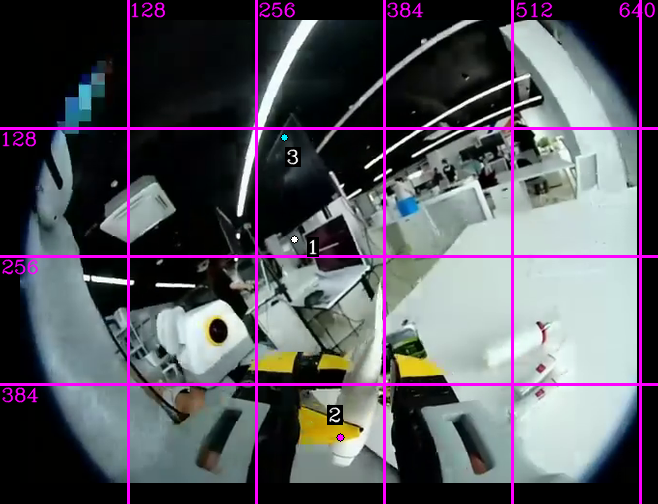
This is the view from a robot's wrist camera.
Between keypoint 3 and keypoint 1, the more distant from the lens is keypoint 1.
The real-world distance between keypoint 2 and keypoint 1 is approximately 5.303 meters.
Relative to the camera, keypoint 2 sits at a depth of 0.092 meters.
